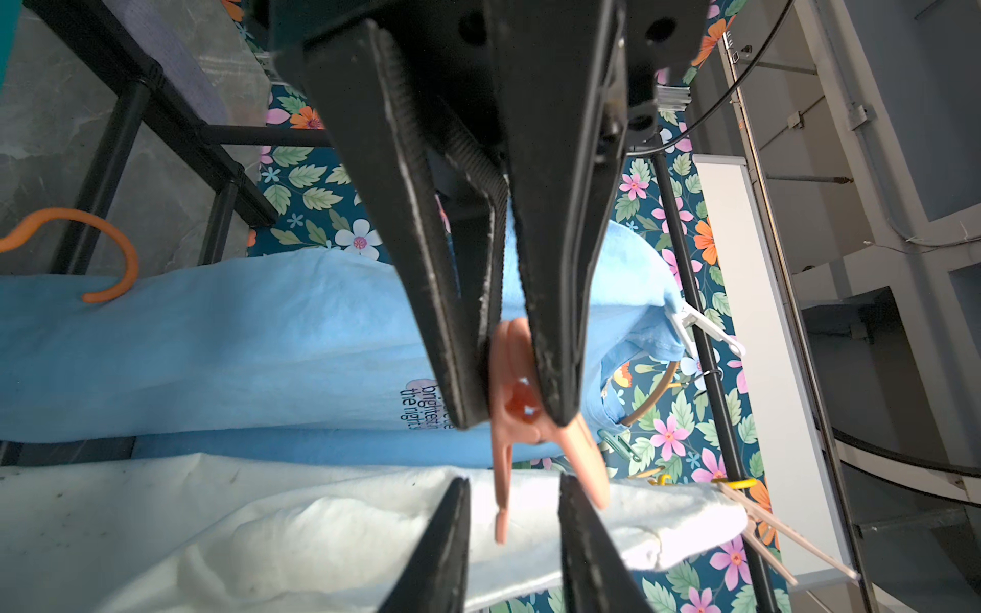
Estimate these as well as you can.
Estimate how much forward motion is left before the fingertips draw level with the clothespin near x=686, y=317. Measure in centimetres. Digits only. 20.6
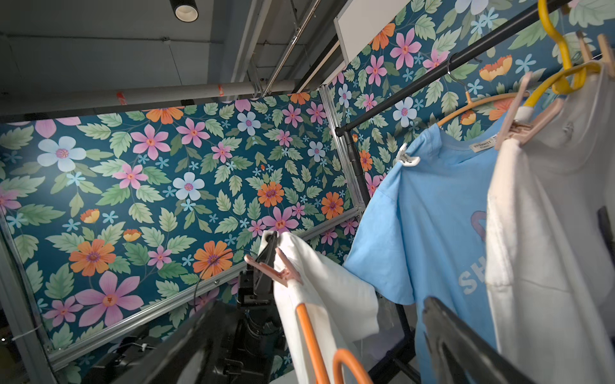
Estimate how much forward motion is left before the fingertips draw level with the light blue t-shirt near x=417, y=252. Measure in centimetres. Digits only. 19.5
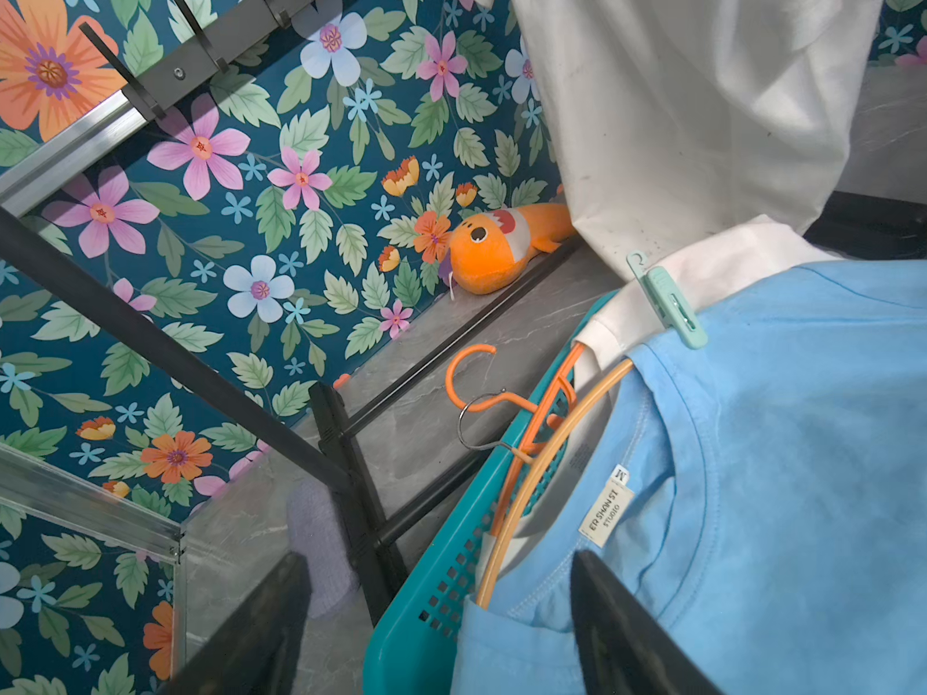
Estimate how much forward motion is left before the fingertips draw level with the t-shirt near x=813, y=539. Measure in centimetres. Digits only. 5.9
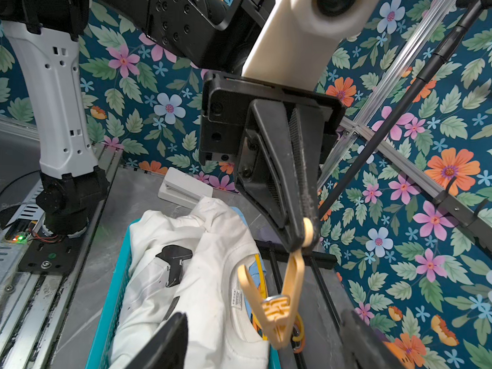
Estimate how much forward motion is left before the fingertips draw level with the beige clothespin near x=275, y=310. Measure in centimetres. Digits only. 1.5
